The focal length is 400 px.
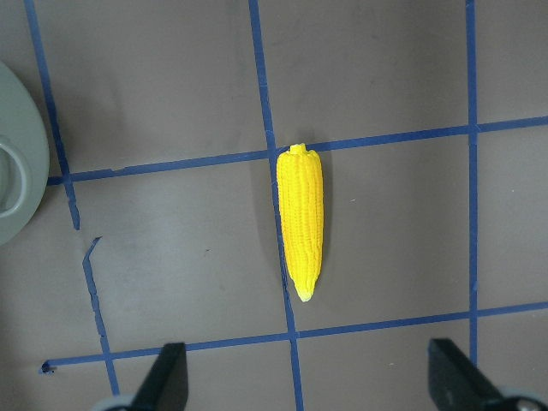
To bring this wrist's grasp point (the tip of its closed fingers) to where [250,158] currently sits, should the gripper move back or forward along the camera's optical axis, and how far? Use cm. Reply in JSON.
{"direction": "forward", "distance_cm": 30.7}

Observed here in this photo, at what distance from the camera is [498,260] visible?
1.641 feet

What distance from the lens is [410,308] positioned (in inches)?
20.18

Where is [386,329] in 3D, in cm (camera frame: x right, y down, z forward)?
(14.5, 16.0, 51.8)

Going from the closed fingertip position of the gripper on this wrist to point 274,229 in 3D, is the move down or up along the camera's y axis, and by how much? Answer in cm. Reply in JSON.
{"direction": "up", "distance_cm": 3.0}

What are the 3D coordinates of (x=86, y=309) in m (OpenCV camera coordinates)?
(-0.241, 0.131, 0.505)

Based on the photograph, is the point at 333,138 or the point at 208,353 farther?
the point at 208,353

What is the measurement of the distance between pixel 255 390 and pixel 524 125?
473 millimetres

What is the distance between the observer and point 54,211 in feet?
1.564

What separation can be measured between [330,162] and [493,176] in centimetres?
19.8

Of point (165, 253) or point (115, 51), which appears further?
point (165, 253)

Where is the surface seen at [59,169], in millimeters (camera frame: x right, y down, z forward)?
(-253, -43, 465)

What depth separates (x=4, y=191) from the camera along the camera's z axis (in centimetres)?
38.2

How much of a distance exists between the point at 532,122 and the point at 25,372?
2.326ft

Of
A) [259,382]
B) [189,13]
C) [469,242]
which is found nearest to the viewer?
[189,13]

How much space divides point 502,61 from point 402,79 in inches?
4.49

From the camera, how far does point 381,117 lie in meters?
0.460

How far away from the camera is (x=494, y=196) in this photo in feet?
1.582

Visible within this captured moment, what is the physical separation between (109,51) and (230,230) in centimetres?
24.4

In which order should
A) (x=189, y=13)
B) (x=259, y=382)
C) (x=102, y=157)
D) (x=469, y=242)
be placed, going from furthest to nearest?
(x=259, y=382) > (x=469, y=242) > (x=102, y=157) > (x=189, y=13)

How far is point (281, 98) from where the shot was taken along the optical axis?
1.488 feet

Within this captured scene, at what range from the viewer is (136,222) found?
0.482 meters

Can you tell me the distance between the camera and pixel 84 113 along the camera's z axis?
0.453 meters

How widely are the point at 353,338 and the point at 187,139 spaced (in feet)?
1.077

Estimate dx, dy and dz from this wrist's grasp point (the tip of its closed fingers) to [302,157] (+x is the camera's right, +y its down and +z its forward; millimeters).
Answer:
(18, -112, 272)

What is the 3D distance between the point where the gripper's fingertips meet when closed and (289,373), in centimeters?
40.4

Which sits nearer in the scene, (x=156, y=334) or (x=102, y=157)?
(x=102, y=157)
